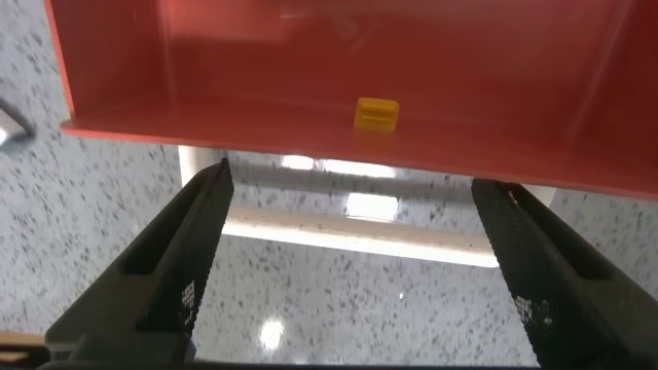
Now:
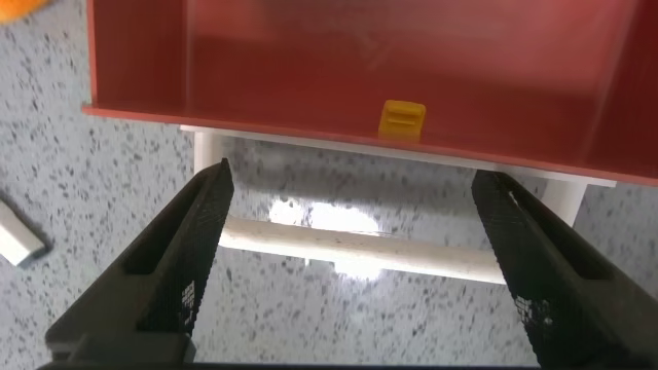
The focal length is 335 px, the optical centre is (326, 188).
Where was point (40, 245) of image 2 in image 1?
[20, 128]
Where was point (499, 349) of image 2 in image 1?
hidden
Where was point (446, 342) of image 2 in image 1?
[467, 226]
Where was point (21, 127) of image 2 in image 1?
out of view
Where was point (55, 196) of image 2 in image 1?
[26, 72]
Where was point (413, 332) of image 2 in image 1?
[431, 215]
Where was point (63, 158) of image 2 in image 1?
[25, 22]
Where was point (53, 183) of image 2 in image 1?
[21, 55]
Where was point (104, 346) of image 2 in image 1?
on the gripper
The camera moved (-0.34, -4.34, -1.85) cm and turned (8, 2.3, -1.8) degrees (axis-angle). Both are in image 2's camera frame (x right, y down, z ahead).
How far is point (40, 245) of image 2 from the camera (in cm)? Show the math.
In image 1: (20, 128)
Lens distortion: small
Corrected for the turn = (20, 128) rotated by (-8, -2.3, 1.8) degrees = (1, 164)
Parallax in y = 164 − 245 = -81 px
Pixels from centre = 164 − 188 = -24 px
Depth = (focal length × move down − pixels from centre × move ahead) / parallax = (335 × (-4.34) − (-24) × (-1.85)) / (-81) = (-1453.9 − 44.4) / (-81) = -1498.3 / (-81) = 18.5 cm
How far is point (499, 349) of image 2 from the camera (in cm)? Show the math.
In image 1: hidden, so can't triangulate
Depth ≈ 19.6 cm
